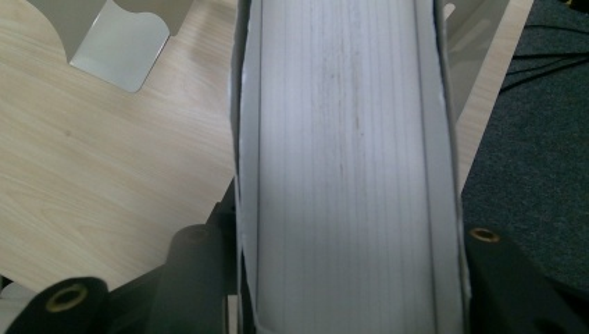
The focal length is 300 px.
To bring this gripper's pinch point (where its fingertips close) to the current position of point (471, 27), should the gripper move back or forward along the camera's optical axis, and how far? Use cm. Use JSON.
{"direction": "forward", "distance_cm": 11.5}

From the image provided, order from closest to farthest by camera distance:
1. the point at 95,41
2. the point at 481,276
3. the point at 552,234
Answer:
the point at 481,276 < the point at 95,41 < the point at 552,234

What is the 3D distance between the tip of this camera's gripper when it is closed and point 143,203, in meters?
0.252

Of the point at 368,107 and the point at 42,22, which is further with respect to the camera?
the point at 42,22

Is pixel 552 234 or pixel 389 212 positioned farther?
pixel 552 234

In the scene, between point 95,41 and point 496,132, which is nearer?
point 95,41

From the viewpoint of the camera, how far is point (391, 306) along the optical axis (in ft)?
0.215

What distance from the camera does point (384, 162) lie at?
0.070m

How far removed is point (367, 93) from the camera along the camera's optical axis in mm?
72

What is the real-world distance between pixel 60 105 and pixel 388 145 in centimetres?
37.3

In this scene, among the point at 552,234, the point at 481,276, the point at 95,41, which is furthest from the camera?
the point at 552,234

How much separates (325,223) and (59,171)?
0.348m

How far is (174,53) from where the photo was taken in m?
0.326

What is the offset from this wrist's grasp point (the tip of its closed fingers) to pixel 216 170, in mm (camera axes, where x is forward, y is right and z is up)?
(196, -88, 5)

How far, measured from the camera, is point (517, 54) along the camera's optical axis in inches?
39.68

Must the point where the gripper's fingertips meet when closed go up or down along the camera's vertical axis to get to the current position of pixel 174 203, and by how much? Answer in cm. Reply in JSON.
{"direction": "down", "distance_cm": 2.8}

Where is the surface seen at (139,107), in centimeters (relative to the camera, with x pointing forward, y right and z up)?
(31.8, -16.3, 6.3)

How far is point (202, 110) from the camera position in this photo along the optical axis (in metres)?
0.317

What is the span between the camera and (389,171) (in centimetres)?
6.9

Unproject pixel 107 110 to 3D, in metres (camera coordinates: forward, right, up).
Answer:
(0.318, -0.197, 0.061)

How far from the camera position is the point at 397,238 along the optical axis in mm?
67

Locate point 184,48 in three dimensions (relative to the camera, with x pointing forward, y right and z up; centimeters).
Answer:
(32.6, -11.9, 13.0)

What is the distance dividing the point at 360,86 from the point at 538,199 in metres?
1.169

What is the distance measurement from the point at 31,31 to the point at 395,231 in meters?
0.440

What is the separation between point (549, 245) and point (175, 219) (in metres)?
1.130

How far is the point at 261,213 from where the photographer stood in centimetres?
7.0

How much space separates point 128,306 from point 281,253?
0.034 metres
